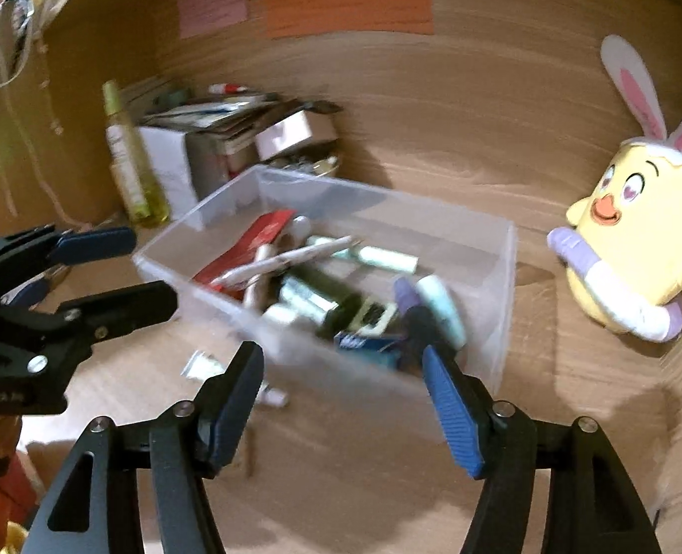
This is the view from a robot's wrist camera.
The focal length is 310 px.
**Question:** Give me the depth of the spot at (476, 75). Answer in cm.
**Answer:** 24.5

**Question:** Give me the depth of the spot at (303, 47). Answer in cm.
**Answer:** 29.8

**Question:** Give me the depth of the spot at (417, 513). Answer in cm.
**Answer:** 13.8

**Question:** Give me the depth of the spot at (416, 330). Answer in cm.
**Answer:** 20.0

**Question:** Give me the depth of the spot at (569, 310). Answer in cm.
**Answer:** 23.6

